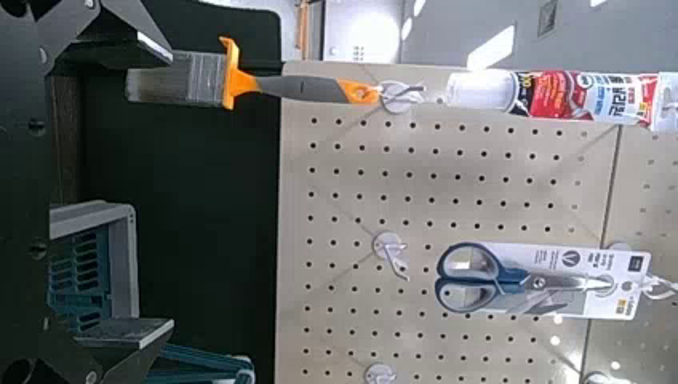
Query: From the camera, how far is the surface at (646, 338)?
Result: Somewhere near 43.6 cm.
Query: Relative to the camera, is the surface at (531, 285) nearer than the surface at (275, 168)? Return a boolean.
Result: true
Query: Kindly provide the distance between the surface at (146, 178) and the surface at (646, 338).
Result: The distance is about 66.0 cm.
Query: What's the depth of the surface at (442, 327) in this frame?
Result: Roughly 43.8 cm.
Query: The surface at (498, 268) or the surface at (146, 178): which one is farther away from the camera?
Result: The surface at (146, 178) is the farther one.
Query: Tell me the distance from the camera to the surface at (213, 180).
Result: 43.0 cm.
